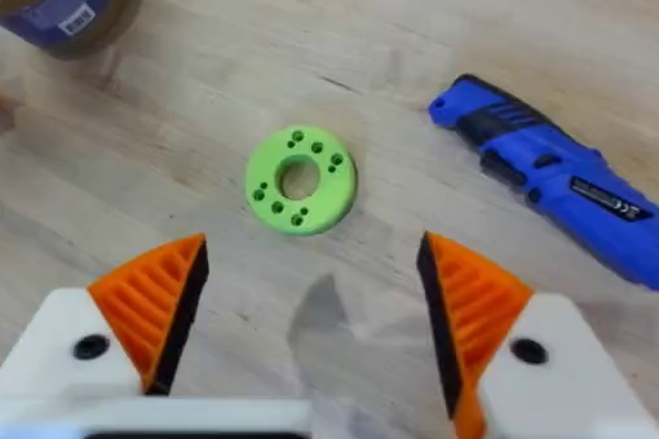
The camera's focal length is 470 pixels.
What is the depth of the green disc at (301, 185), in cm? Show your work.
True size ~ 8.9 cm
Edges: (301, 125), (301, 234)
Size in pixels = 234 - 125 = 109 px
Distance = focal length * true size / size in pixels = 470 * 8.9 / 109 = 38.4 cm
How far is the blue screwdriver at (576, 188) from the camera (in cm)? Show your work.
True size ~ 5.2 cm
Edges: (553, 219), (602, 157)
Size in pixels = sqrt((602 - 553)**2 + (219 - 157)**2) = 79 px
Distance = focal length * true size / size in pixels = 470 * 5.2 / 79 = 30.9 cm
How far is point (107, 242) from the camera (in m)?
0.428
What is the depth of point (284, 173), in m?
0.397
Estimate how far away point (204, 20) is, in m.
0.447
